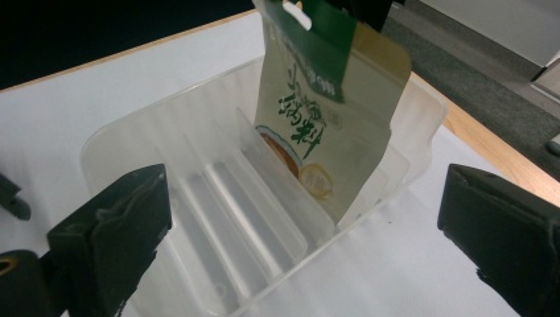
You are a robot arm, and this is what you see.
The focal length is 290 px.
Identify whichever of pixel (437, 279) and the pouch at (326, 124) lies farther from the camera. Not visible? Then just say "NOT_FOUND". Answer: Comparing how far pixel (437, 279) and the pouch at (326, 124) are from the camera, the farther is pixel (437, 279).
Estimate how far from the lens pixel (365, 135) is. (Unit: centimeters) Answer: Pixel (365, 135) is at a depth of 15.2 cm.
